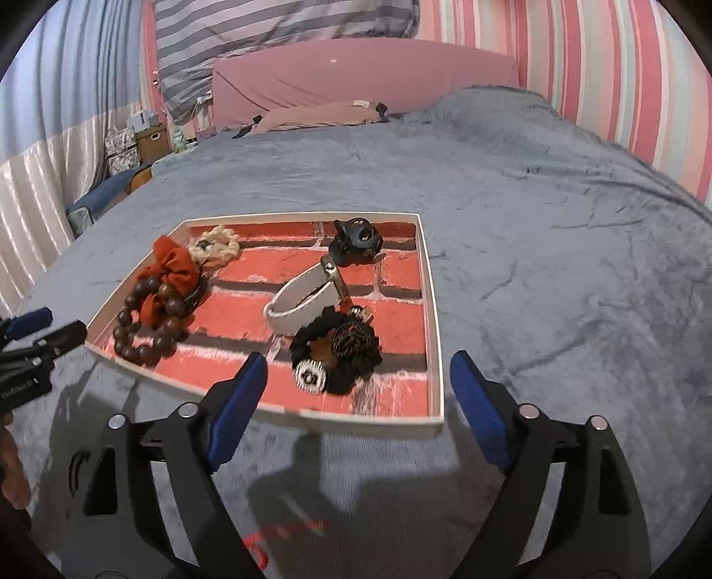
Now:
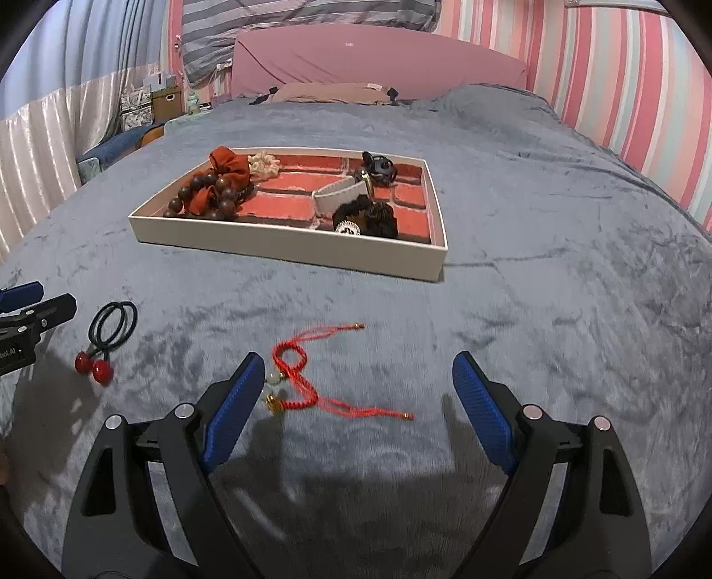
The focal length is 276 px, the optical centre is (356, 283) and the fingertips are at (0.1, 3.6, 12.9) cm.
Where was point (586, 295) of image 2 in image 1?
[622, 387]
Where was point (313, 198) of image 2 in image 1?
[267, 315]
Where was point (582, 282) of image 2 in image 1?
[621, 372]
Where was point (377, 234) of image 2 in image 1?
[350, 380]
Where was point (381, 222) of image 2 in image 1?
[354, 357]
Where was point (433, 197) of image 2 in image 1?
[428, 288]
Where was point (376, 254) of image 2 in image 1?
[350, 424]
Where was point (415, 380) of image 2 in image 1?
out of view
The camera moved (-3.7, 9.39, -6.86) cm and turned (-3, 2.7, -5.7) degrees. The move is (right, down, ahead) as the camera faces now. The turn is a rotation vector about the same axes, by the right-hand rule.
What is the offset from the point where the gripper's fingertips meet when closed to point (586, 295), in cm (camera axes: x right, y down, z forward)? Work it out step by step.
Match in image 1: (622, 387)
Lens distortion: too large to triangulate
Depth ~ 21.1 cm
Right of the camera ~ 23.9 cm
Down from the camera ~ 1.3 cm
From the fingertips = (right, down, depth) - fingertips = (23.9, 1.3, 21.1) - (0.1, 3.6, 12.9) = (23.8, -2.3, 8.2) cm
Between the fingers? no
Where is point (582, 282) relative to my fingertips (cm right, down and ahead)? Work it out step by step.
Match in image 1: (621, 372)
Lens distortion: too large to triangulate
Depth ~ 22.5 cm
Right of the camera ~ 24.7 cm
Down from the camera ~ -0.1 cm
From the fingertips = (right, down, depth) - fingertips = (24.7, -0.1, 22.5) - (0.1, 3.6, 12.9) = (24.6, -3.7, 9.6) cm
Between the fingers? no
